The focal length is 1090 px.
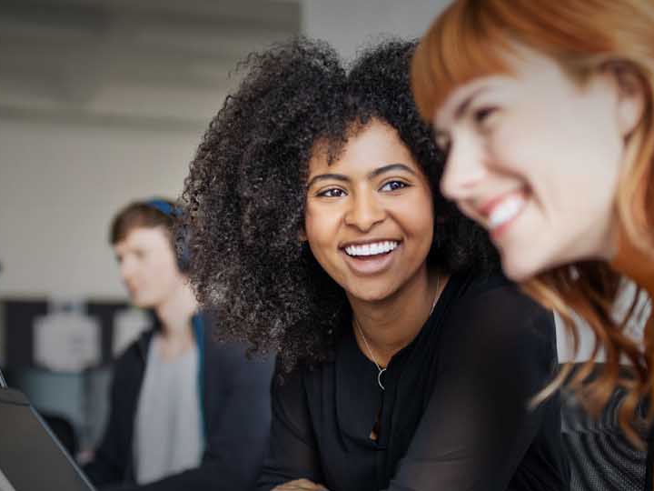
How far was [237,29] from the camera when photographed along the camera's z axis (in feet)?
20.2

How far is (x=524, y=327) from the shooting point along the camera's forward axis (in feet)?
4.51

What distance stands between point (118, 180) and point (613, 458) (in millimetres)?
6859

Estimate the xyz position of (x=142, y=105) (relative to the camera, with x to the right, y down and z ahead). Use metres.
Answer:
(-1.30, -0.98, 7.65)

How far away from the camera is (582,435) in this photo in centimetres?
140

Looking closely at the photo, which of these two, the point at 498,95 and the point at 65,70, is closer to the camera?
the point at 498,95

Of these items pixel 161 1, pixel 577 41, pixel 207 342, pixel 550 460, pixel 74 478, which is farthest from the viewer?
pixel 161 1

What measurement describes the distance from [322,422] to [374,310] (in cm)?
20

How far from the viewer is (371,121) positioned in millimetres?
1439

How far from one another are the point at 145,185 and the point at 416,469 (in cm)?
683

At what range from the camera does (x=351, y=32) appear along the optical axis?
321 cm

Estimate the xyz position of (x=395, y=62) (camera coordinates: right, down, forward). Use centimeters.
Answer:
(9, -25, 151)

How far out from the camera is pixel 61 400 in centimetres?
492

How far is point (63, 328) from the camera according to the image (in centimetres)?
767

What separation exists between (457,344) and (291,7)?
435 cm

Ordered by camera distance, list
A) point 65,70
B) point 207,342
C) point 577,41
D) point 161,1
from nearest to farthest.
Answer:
point 577,41, point 207,342, point 161,1, point 65,70

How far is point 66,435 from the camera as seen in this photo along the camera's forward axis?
10.6ft

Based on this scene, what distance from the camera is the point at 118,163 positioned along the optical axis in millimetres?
7888

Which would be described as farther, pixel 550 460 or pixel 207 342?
pixel 207 342

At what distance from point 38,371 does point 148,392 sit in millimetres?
1740

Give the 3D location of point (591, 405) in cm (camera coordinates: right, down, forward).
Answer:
(27, 16, 111)

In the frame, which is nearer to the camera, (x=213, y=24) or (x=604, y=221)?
(x=604, y=221)

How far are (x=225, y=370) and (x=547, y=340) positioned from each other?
1.45 metres
